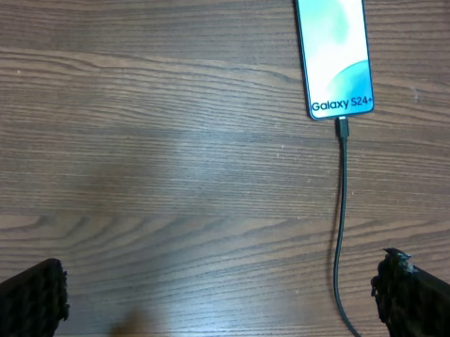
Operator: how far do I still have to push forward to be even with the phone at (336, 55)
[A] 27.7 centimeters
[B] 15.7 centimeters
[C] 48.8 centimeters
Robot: A
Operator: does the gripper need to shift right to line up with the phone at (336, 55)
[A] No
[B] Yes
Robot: B
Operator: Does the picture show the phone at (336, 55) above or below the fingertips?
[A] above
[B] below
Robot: A
